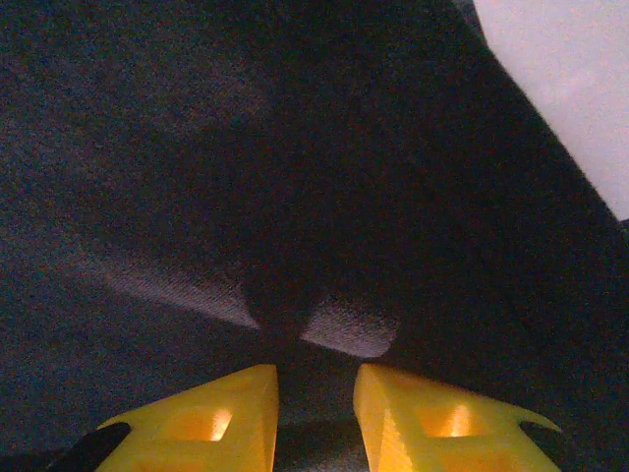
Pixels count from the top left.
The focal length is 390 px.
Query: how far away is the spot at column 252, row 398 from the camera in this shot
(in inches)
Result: ~2.8 inches
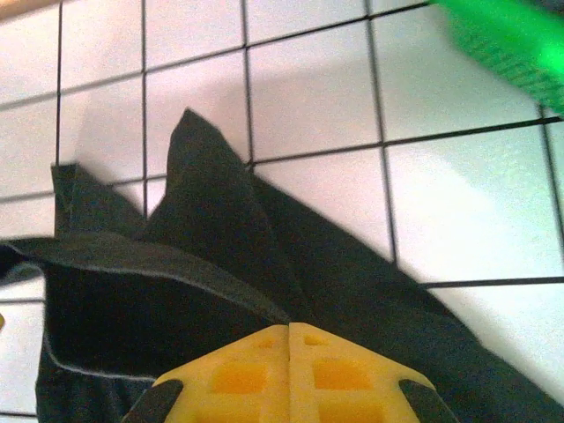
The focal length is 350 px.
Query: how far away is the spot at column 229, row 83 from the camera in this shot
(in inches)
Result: ~11.4 inches
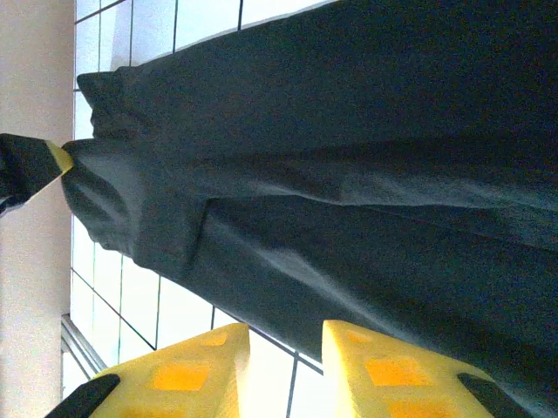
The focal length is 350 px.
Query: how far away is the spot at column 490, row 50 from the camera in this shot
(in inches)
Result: ~6.1 inches
